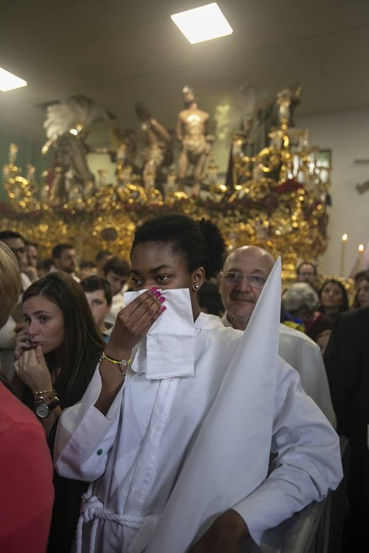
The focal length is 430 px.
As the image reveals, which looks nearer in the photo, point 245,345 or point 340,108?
point 245,345

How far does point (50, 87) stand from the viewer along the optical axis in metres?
11.6

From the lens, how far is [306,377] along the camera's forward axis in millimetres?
2287

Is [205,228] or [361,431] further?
[361,431]

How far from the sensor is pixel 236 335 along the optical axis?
146cm

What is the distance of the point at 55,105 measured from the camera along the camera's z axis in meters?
12.3

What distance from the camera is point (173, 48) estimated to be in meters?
9.67

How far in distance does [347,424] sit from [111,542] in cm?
180

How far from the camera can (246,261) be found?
2414mm

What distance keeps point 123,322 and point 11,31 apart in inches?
387

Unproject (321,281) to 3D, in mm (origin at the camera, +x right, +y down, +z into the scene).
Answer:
(2417, 81, 7590)

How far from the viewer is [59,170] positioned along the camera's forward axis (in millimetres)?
11180

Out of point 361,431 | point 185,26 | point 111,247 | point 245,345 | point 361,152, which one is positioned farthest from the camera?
point 361,152

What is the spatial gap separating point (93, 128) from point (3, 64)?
7.06 meters

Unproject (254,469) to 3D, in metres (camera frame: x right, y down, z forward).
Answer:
(0.19, 0.51, 1.14)

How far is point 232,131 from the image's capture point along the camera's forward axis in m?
12.0

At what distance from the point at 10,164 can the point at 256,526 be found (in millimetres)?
11017

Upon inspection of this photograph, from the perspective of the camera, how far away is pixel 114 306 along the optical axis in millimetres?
4527

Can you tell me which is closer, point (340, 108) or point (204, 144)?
point (204, 144)

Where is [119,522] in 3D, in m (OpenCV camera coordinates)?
(-0.19, 0.72, 1.26)

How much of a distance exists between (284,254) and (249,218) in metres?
0.96

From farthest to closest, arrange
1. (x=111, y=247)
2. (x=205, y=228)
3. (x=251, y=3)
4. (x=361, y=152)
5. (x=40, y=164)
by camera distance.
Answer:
(x=40, y=164) > (x=361, y=152) > (x=111, y=247) > (x=251, y=3) > (x=205, y=228)

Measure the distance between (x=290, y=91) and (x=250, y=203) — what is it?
2.88 meters
